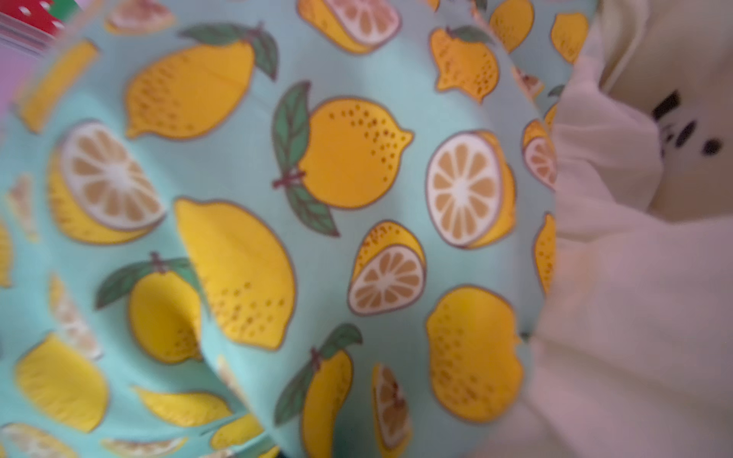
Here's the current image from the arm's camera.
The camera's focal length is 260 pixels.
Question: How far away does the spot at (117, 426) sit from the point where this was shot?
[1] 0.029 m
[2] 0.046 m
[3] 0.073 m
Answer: 3

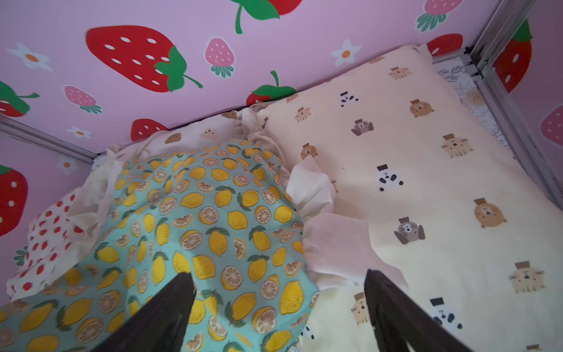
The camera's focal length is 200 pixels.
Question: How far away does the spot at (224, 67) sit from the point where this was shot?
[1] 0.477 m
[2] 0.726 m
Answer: 1

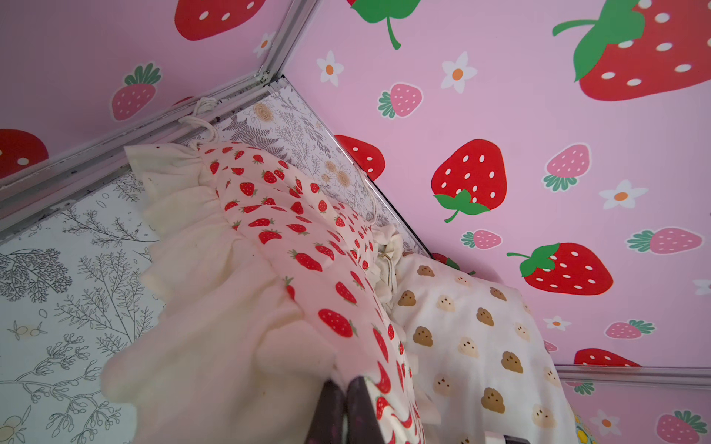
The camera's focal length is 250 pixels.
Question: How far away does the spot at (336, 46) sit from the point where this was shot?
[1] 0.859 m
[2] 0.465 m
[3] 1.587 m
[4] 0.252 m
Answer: 2

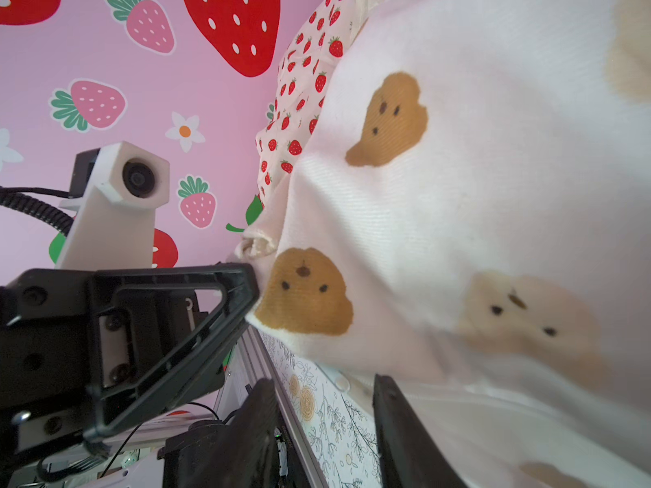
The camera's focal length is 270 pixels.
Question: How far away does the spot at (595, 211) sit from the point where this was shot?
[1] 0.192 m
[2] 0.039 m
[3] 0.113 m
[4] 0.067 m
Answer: 4

